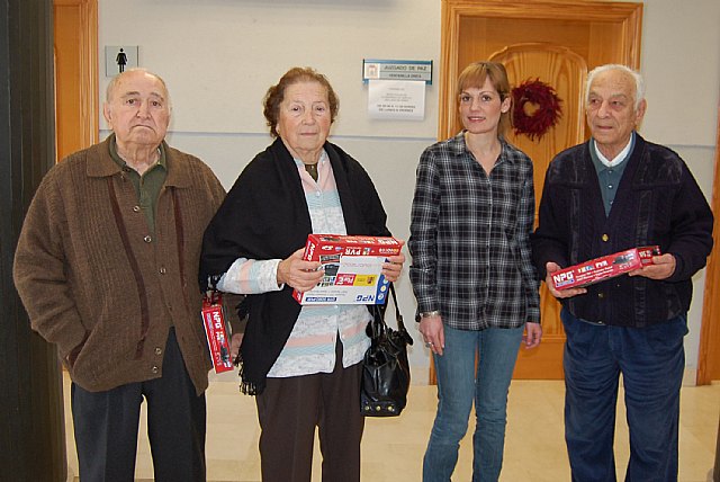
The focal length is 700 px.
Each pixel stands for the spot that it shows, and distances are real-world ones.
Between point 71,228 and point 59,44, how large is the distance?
2.71 meters

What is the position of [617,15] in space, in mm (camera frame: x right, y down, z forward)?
(1508, -1324, 4121)

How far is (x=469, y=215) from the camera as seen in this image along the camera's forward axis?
235 centimetres

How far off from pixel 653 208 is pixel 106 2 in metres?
3.17

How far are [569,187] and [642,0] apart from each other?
91.6 inches

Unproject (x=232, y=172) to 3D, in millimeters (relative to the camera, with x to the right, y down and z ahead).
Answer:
(-759, -405, 4176)

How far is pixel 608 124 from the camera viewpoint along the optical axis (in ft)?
7.59

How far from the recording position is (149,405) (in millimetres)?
2111

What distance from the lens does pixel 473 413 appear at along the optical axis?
3.90m

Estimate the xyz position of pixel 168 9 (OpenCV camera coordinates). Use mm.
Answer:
(-1089, -1313, 3988)

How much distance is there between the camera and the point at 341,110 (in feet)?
13.5

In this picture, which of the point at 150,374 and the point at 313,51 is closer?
the point at 150,374

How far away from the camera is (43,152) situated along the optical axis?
8.27ft

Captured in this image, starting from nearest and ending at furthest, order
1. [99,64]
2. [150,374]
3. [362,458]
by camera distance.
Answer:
[150,374] < [362,458] < [99,64]

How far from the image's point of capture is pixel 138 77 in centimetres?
206

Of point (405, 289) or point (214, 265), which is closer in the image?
point (214, 265)

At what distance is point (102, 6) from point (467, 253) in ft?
9.14

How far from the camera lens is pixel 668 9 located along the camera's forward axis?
4117 mm

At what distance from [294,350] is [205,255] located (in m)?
0.38

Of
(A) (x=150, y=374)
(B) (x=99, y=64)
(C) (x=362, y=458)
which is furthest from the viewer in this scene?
(B) (x=99, y=64)

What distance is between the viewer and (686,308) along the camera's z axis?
236 centimetres

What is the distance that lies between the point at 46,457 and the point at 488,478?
5.34ft

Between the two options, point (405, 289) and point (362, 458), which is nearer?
point (362, 458)
